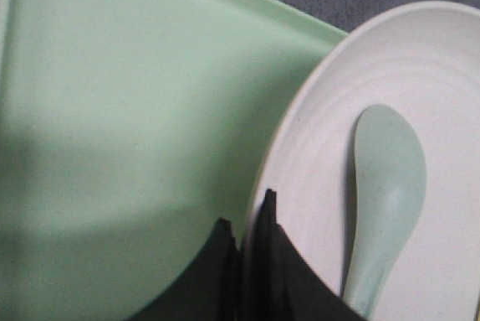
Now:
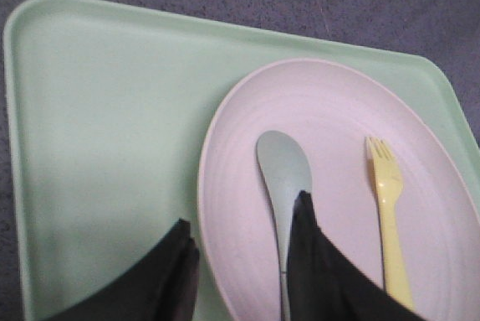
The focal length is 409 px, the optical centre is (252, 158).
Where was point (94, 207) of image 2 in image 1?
[85, 203]
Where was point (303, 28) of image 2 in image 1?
hidden
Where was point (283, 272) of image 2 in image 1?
out of view
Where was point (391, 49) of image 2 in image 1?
hidden
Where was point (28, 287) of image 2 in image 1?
out of view
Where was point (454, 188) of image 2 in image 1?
out of view
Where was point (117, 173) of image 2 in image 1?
[122, 161]
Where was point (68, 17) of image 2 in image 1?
out of view
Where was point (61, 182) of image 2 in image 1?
[45, 160]
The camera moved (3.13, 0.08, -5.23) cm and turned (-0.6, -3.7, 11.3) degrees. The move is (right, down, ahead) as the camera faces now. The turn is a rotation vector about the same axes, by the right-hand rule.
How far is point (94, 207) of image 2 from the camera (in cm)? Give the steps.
Match in image 1: (85, 203)
Lens distortion: small
With the camera's turn undone = (85, 203) rotated by (0.6, 3.7, -11.3) degrees = (126, 226)
Parallax in x = 126 - 94 = 32 px
Pixels from centre = 126 - 252 = -126 px
Depth = (focal length * move right - pixels from centre * move ahead) / parallax = (409 * 3.13 - (-126) * (-5.23)) / 32 = (1280.17 - 658.98) / 32 = 621.19 / 32 = 19.4 cm
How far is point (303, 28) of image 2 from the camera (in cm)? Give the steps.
Match in image 1: hidden, so can't triangulate
Estimated depth ~ 34.4 cm
